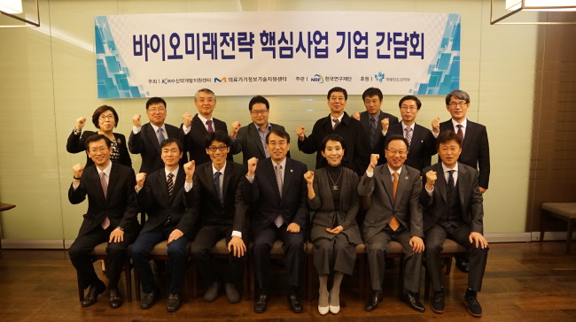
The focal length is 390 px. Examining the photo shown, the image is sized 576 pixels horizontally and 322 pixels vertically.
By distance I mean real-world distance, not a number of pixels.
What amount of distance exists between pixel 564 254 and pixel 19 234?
6.22 m

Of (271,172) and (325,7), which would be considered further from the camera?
(325,7)

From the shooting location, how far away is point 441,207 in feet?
10.5

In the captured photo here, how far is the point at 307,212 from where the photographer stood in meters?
3.32

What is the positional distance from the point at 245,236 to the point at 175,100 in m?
2.00

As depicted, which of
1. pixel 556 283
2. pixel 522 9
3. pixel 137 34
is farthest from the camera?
pixel 137 34

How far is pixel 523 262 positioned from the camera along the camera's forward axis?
4.04 m

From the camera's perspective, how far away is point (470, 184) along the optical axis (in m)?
3.20

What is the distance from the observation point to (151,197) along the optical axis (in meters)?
3.21

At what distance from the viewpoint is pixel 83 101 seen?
4402 mm

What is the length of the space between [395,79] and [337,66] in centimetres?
67

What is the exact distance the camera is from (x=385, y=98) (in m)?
4.40

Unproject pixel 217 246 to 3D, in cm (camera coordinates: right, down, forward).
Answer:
(-56, 69, 312)

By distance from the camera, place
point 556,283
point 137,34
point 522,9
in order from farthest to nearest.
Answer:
point 137,34 > point 556,283 > point 522,9

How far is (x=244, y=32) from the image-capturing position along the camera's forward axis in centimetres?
421

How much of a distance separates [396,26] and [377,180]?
78.1 inches

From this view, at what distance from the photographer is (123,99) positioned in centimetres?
438

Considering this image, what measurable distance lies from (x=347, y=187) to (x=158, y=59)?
2519 mm

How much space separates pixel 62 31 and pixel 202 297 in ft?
10.9

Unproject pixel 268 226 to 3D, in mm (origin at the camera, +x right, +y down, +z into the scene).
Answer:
(-166, 542, 3238)

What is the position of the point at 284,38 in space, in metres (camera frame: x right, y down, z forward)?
(-0.03, -1.33, 4.22)

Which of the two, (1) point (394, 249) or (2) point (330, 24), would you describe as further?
(2) point (330, 24)

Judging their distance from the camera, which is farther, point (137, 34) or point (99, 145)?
point (137, 34)
